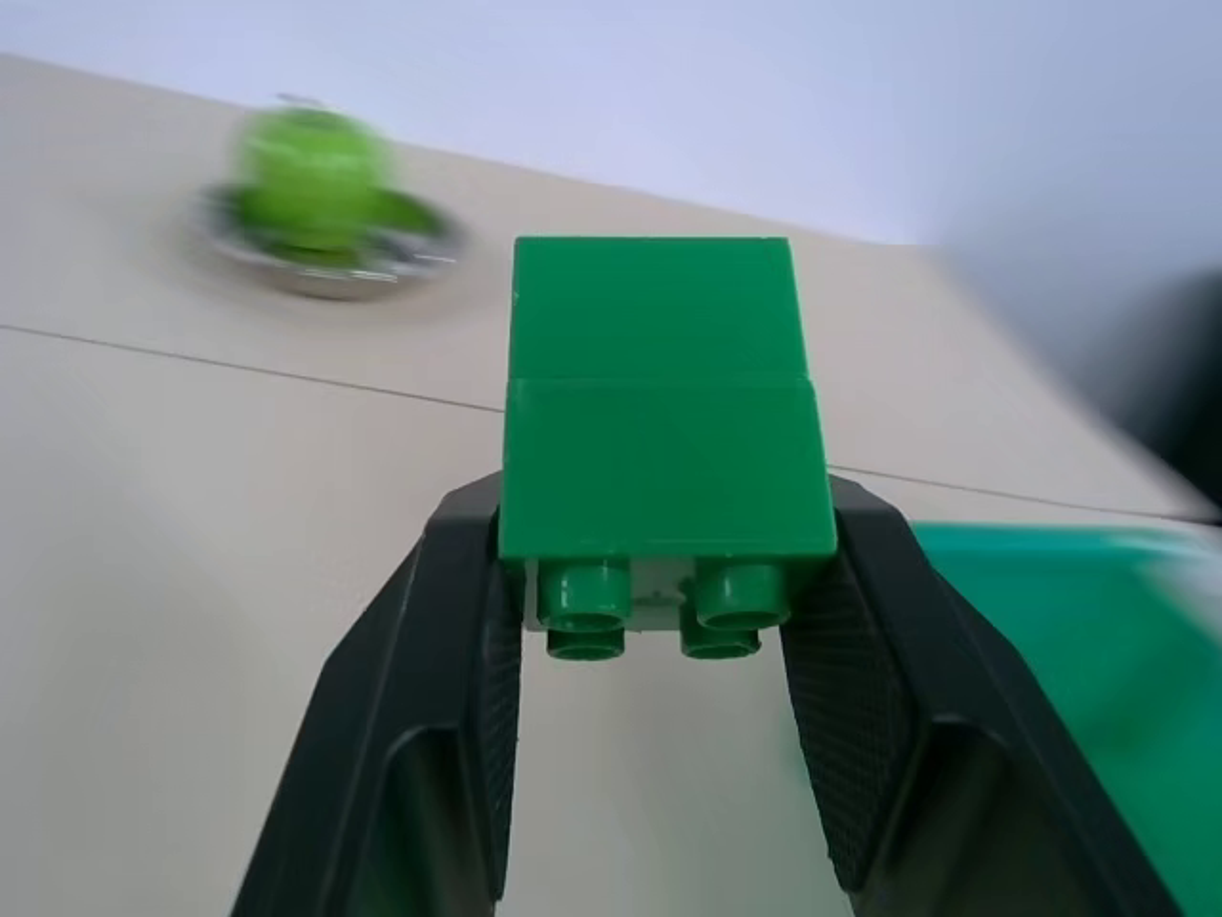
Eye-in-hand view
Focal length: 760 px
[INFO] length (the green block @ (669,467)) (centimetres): 4.4
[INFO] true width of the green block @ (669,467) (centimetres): 3.1
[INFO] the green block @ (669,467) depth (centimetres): 7.4
